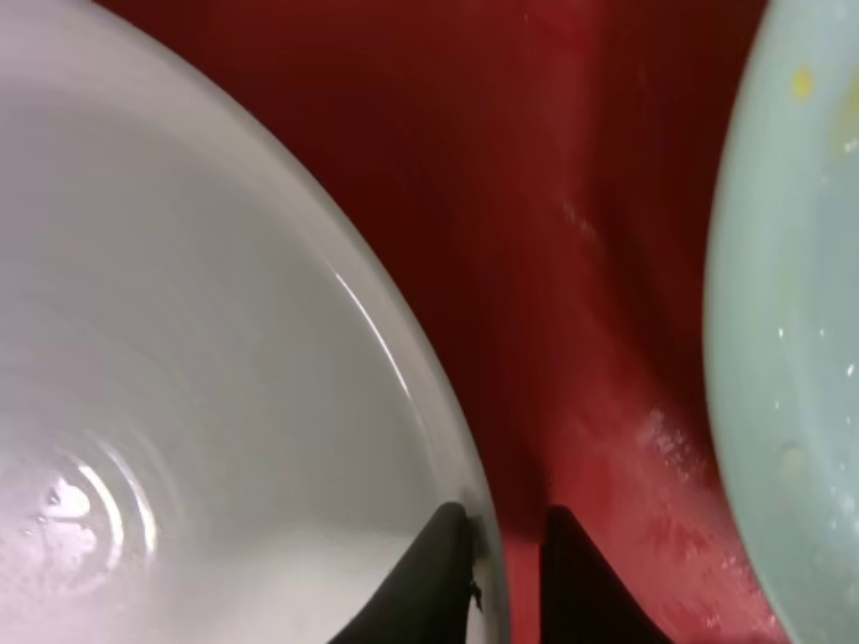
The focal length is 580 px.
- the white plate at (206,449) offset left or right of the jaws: Left: 0.054 m
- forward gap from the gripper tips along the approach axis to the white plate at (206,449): 0.014 m
